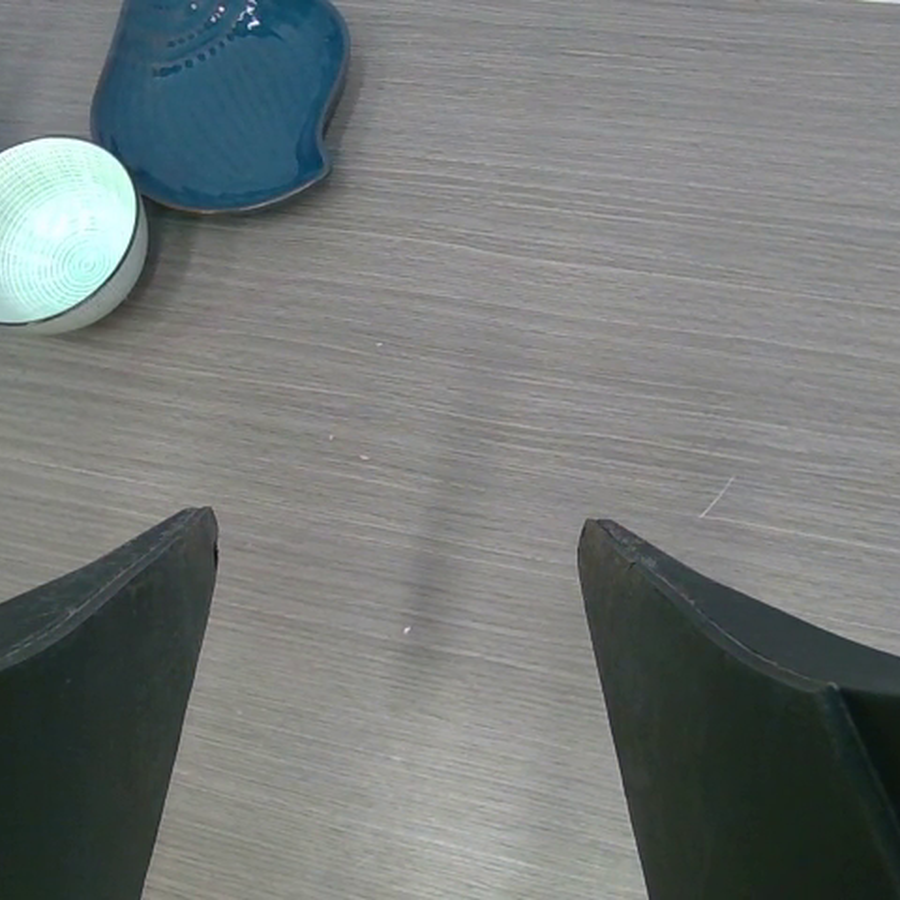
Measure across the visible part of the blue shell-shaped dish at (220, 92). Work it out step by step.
Real span ≈ 14.6 cm
Edge pixels: (92, 106), (332, 106)
Span in pixels = 332 - 92 = 240 px
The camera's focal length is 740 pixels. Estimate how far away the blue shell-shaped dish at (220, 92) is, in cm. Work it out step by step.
Depth = focal length × real span / span in pixels = 740 × 14.6 / 240 = 45.0 cm
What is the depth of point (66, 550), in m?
0.390
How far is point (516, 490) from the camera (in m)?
0.372
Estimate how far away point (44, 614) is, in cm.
9.1
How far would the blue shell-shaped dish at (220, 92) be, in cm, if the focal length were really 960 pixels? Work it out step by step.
Depth = focal length × real span / span in pixels = 960 × 14.6 / 240 = 58.4 cm
